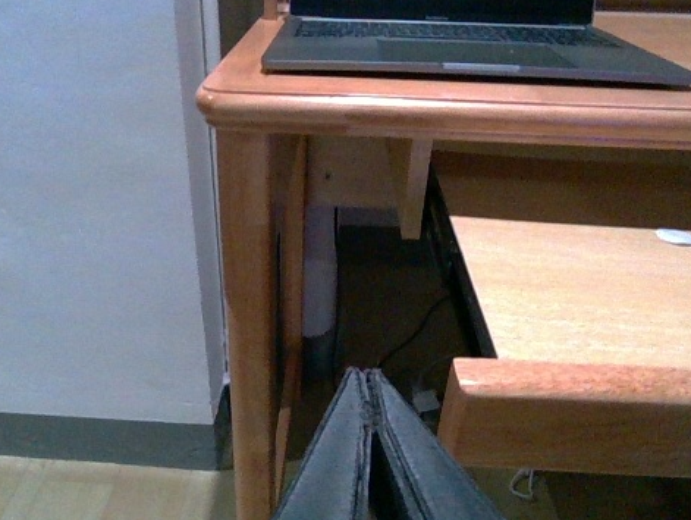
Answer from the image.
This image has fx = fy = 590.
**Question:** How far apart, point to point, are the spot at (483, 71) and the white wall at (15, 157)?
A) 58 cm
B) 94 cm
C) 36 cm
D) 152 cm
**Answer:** A

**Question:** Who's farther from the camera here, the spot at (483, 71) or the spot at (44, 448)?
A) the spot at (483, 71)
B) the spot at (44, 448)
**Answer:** B

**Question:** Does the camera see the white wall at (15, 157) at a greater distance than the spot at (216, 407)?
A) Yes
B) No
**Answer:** B

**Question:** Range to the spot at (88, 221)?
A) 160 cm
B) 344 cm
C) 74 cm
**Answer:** C

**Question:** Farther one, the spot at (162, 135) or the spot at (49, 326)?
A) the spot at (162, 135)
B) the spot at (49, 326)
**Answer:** B

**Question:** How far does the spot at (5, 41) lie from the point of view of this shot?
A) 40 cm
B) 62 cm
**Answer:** B

